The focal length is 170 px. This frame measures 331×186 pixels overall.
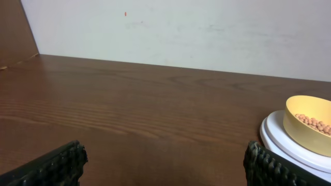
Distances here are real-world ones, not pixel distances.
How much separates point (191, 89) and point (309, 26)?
0.421 meters

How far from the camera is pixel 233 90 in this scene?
48.8 centimetres

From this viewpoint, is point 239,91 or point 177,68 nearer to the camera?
point 239,91

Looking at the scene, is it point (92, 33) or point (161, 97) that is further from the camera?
point (92, 33)

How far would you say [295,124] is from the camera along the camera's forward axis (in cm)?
27.0

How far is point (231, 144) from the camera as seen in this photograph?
317 mm

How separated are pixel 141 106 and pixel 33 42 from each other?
52.1 cm

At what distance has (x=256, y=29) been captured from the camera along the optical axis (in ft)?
1.739

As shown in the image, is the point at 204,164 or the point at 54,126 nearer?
the point at 204,164

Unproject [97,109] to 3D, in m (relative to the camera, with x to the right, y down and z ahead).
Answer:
(-0.156, 0.038, 0.379)

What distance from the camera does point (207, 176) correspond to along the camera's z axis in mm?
259

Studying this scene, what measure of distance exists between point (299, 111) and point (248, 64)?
29.6cm

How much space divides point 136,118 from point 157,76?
20.9 centimetres

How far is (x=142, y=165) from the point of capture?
0.269 meters

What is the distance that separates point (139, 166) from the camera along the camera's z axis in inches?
10.47

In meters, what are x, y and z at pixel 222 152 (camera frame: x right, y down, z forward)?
(0.100, 0.107, 0.300)

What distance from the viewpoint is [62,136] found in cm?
30.7
